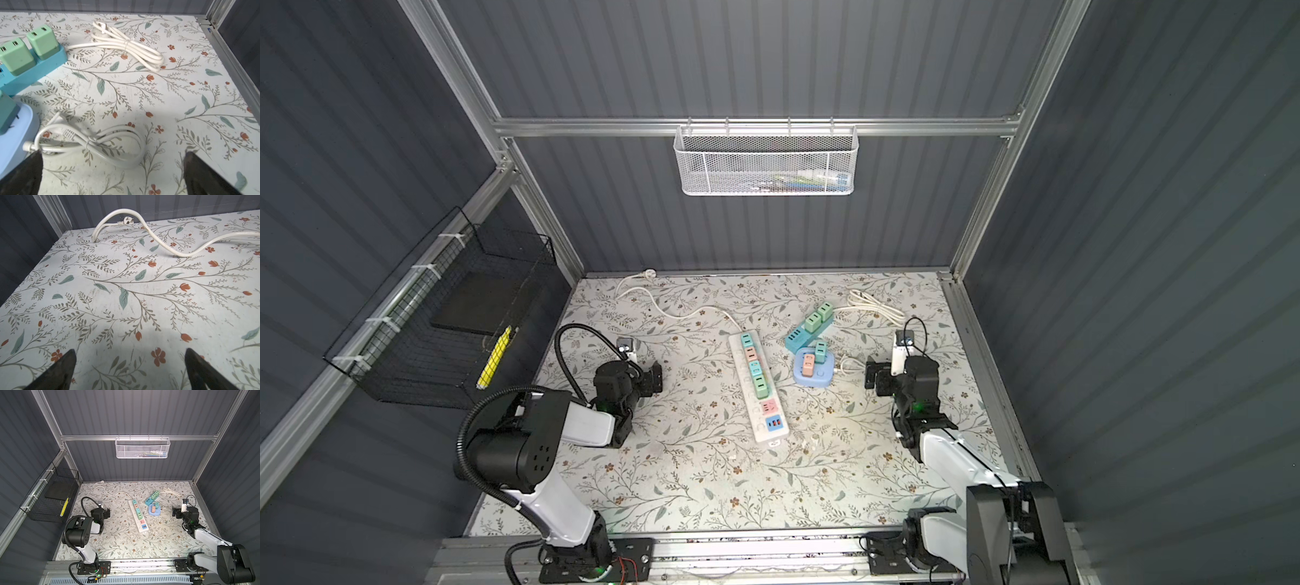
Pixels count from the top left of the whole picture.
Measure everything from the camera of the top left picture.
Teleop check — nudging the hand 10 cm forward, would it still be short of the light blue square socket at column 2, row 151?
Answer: No.
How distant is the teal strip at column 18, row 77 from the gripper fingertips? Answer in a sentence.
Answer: The teal strip at column 18, row 77 sits 22.8 cm from the gripper's fingertips.
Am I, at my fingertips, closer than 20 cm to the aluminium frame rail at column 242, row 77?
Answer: No.
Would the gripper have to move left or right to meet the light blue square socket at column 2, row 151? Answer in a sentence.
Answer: The side of the gripper that the light blue square socket at column 2, row 151 is on is the left.
